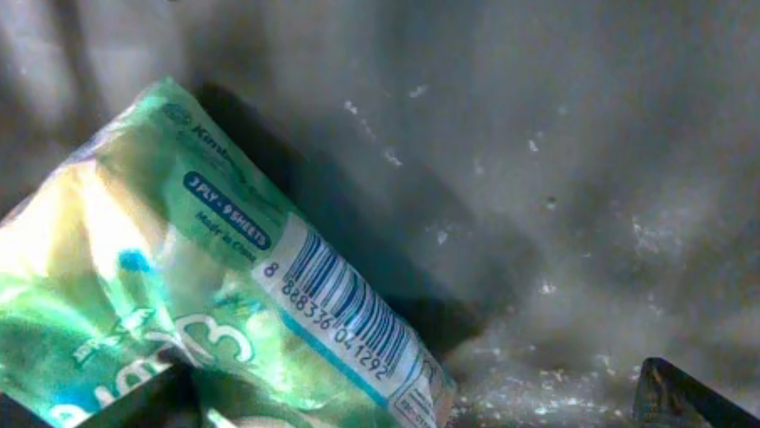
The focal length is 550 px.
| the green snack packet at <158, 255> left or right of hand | left |
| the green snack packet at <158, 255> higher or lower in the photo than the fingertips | higher |
